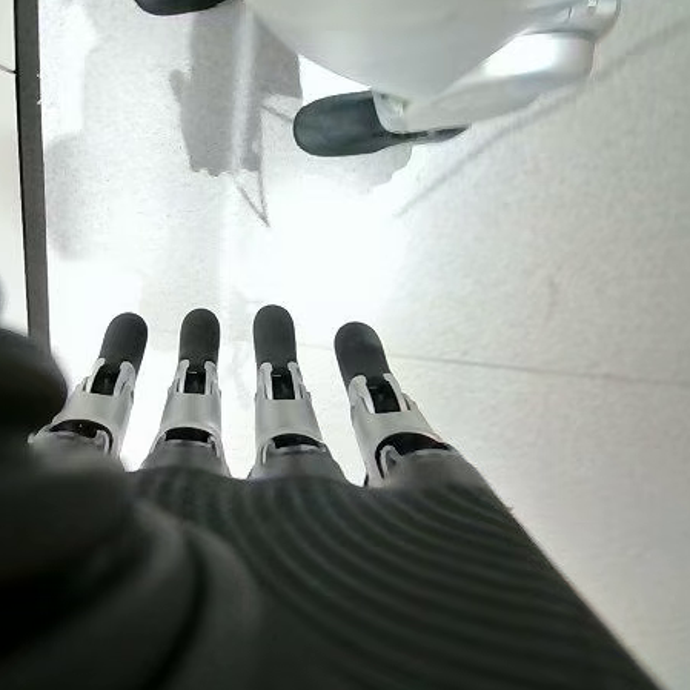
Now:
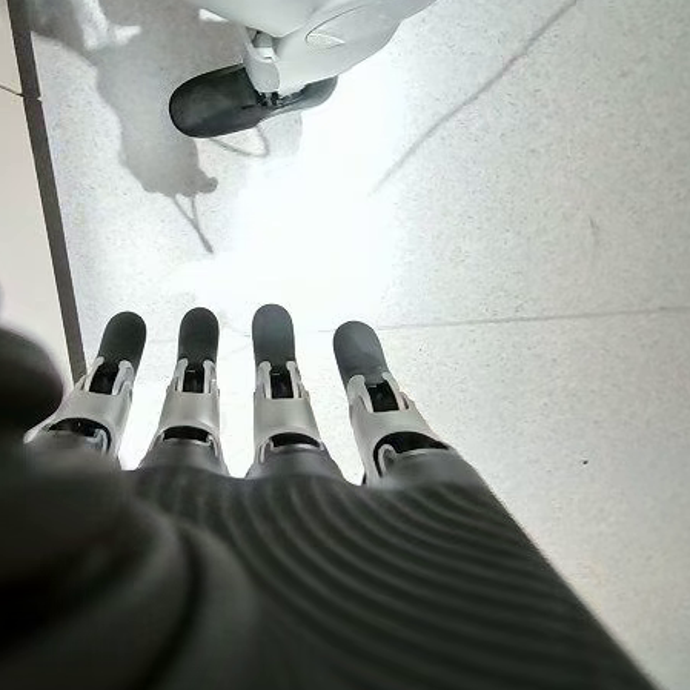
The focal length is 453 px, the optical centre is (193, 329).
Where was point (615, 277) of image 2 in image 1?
[565, 338]
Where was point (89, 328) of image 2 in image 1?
[58, 306]
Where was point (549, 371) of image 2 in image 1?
[487, 417]
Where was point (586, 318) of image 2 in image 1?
[530, 373]
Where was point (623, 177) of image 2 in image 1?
[589, 243]
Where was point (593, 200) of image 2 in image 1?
[556, 261]
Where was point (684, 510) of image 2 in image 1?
[600, 572]
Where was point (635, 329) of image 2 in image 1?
[577, 392]
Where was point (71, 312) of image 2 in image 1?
[40, 289]
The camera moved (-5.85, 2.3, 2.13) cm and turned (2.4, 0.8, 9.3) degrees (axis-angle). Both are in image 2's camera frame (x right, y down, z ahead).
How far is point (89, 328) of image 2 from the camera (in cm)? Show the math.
Same point in image 1: (58, 306)
Lens distortion: small
Without the rotation = (58, 306) rotated by (-2.4, -0.8, -9.3) degrees = (51, 348)
Disparity in x = 51 - 89 = -38 px
Pixels from centre = 51 - 193 = -142 px
Depth = (focal length · move right - pixels from centre · move ahead) / disparity = (453 · (-5.85) - (-142) · 2.13) / (-38) = (-2650.05 - (-302.46)) / (-38) = -2347.59 / (-38) = 61.8 cm
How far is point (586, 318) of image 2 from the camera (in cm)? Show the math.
Same point in image 1: (530, 373)
Lens distortion: small
Without the rotation = (530, 373) rotated by (-2.4, -0.8, -9.3) degrees = (525, 337)
Disparity in x = 525 - 586 = -61 px
Pixels from centre = 525 - 193 = 332 px
Depth = (focal length · move right - pixels from centre · move ahead) / disparity = (453 · (-5.85) - 332 · 2.13) / (-61) = (-2650.05 - 707.16) / (-61) = -3357.21 / (-61) = 55.0 cm
